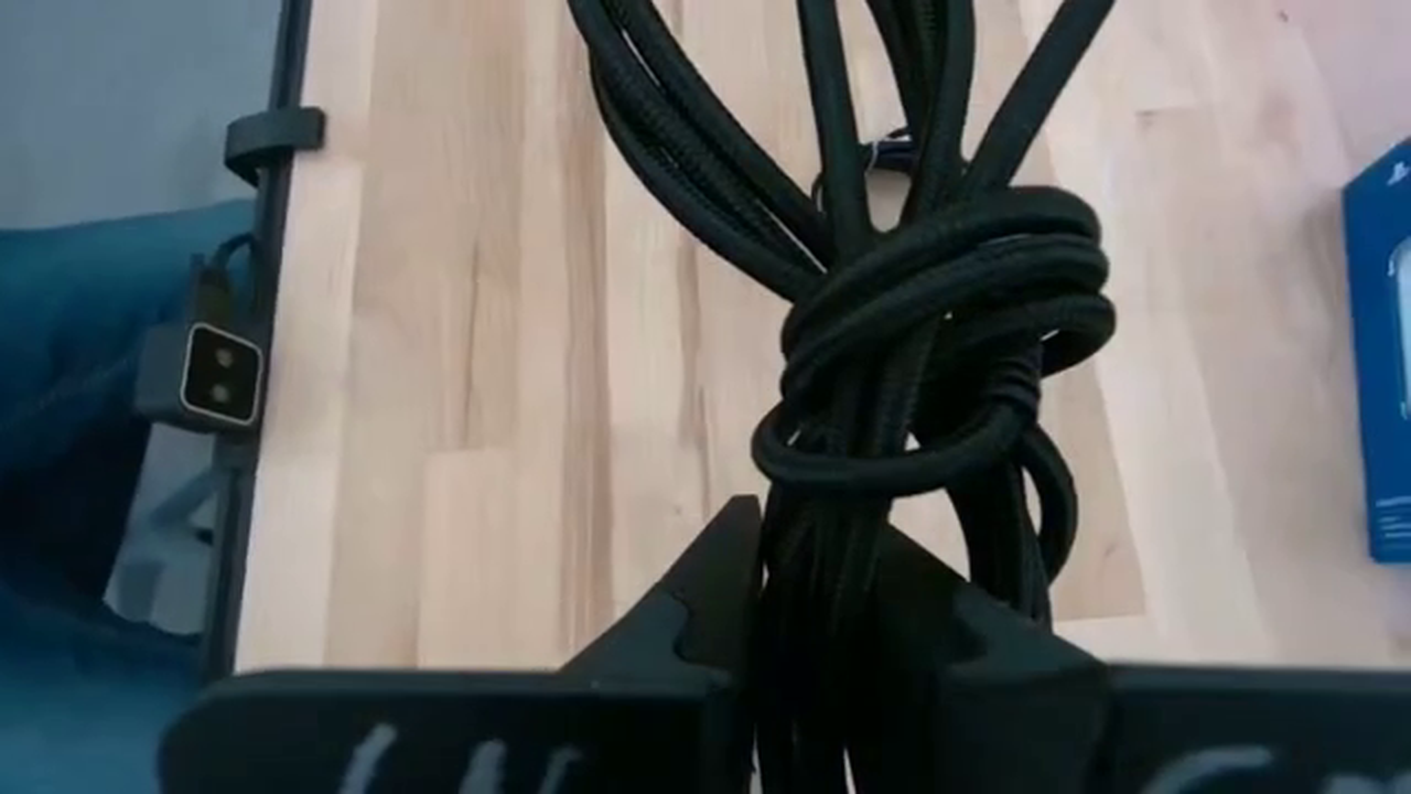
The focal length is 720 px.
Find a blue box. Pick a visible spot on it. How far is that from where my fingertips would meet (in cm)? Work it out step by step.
Where the fingertips would meet: at (778, 520), depth ≈ 10.9 cm
Blue box: at (1379, 190), depth ≈ 32.3 cm
Ahead = object depth - fingertip depth = 32.3 - 10.9 = 21.4 cm
Right of the fingertips ≈ 29.5 cm
Down from the fingertips ≈ -11.4 cm
Distance = √(ahead² + right² + down²) = √(21.4² + 29.5² + (-11.4)²) = 38.2 cm
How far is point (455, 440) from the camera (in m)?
0.356
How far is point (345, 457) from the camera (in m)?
0.360
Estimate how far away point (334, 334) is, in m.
0.378
